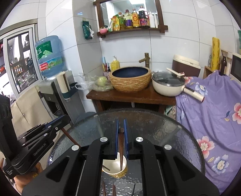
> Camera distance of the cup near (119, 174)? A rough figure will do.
22 centimeters
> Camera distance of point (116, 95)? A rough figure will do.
78 centimeters
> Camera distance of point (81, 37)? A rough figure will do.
69 centimeters
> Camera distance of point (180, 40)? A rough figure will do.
70 centimeters
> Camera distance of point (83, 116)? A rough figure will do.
101 centimeters
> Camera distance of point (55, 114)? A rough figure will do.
89 centimeters
